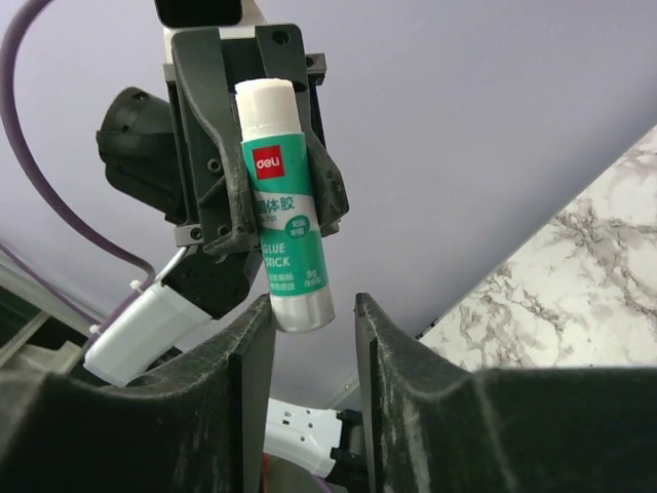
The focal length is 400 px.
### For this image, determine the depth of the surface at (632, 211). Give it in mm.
The depth is 538 mm.

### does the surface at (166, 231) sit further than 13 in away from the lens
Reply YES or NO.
YES

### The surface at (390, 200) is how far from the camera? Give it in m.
It's roughly 0.676 m from the lens.

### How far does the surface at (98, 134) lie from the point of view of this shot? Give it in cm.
The camera is 24.8 cm from the surface at (98, 134).

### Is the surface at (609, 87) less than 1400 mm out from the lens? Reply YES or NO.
YES

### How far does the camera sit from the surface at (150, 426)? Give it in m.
Estimated at 0.049 m.

